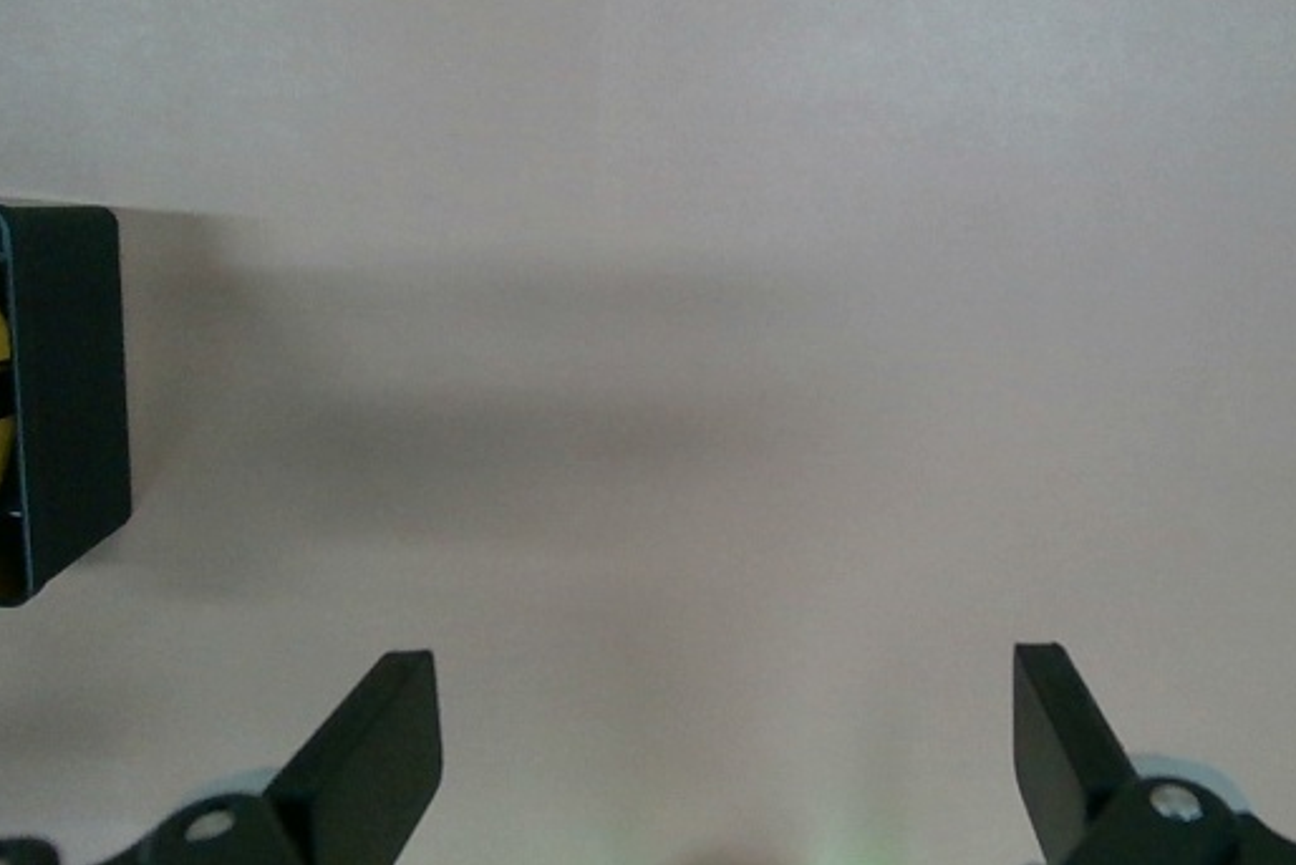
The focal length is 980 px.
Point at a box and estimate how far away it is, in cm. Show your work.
Pixel: (54, 394)
Edges: (55, 208), (55, 576)
Span in the image = 576 − 208 = 368 px
True span ≈ 22.3 cm
Depth = focal length × true span / span in the image = 980 × 22.3 / 368 = 59.4 cm
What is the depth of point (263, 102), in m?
0.626
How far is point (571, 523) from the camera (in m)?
0.671
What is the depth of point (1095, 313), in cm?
63.6
